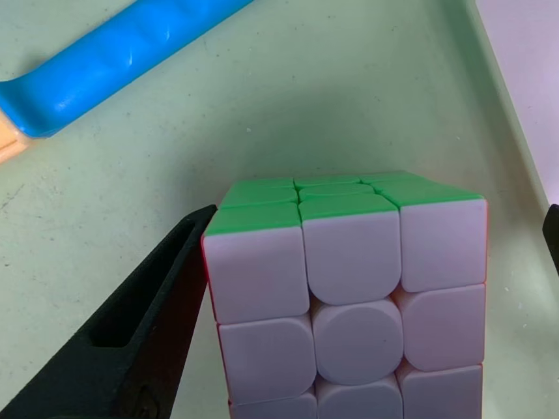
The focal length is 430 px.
[request] the puzzle cube how wide
Roughly is fine. Write numbers in words.
[reply] Two centimetres
